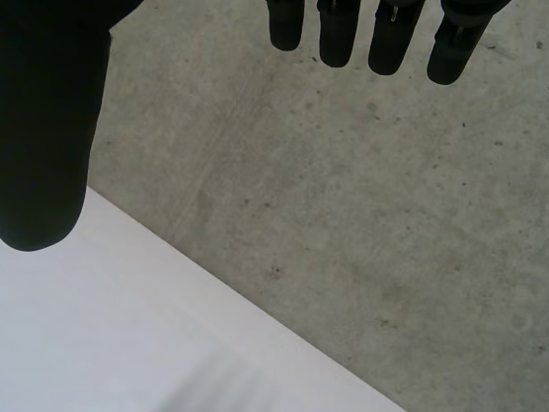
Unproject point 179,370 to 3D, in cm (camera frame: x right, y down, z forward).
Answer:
(-10.7, 18.5, 43.5)

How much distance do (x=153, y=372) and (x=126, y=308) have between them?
10.7 cm

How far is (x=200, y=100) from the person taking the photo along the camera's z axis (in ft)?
2.36

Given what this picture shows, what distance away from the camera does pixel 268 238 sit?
0.70 metres

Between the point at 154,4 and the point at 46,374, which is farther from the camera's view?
the point at 154,4

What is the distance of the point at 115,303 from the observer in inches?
18.88

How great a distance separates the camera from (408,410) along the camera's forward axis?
65.9cm

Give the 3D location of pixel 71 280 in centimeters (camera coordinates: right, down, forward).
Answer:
(-25.1, 9.2, 47.3)

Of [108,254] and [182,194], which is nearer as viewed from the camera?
[108,254]

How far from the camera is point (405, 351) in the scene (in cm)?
65.5

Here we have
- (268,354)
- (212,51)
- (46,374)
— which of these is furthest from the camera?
(212,51)

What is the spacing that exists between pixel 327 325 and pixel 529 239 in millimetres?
348

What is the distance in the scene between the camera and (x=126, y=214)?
29.97 inches

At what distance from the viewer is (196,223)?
0.74 metres

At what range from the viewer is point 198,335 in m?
0.52

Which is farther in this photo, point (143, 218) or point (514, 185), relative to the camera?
point (143, 218)

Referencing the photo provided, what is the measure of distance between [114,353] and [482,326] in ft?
1.80

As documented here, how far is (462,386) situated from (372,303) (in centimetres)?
19.1

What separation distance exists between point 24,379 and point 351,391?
46.5 cm

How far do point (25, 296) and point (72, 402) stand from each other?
140mm

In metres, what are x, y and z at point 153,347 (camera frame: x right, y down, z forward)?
(-0.140, 0.163, 0.446)

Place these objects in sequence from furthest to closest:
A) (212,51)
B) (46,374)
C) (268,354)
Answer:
(212,51), (268,354), (46,374)

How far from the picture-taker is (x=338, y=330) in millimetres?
681
